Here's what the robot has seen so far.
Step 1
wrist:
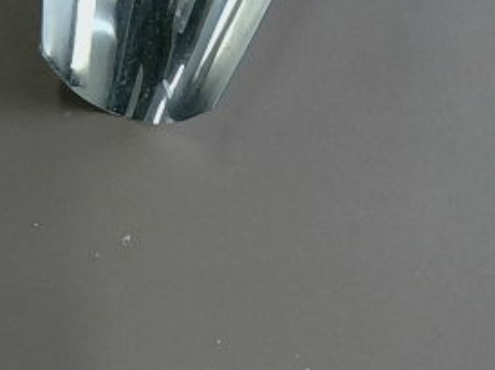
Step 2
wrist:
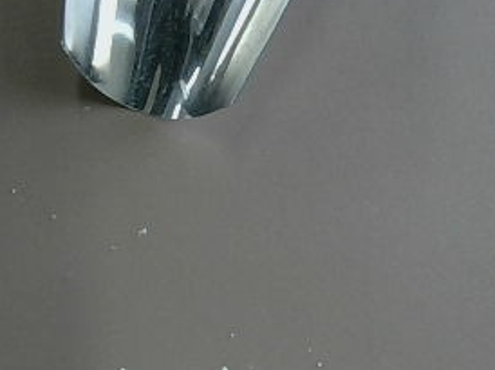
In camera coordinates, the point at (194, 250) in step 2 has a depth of 33 cm.
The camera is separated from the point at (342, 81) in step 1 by 33 cm.
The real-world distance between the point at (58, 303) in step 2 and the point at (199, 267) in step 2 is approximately 6 cm.
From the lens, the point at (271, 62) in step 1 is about 33 cm away.
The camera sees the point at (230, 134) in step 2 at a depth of 33 cm.
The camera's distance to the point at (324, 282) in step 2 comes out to 33 cm.
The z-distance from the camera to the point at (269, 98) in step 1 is 33 cm.
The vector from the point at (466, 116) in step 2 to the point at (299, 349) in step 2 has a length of 11 cm.
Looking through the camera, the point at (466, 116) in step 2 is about 34 cm away.
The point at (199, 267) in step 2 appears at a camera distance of 33 cm.
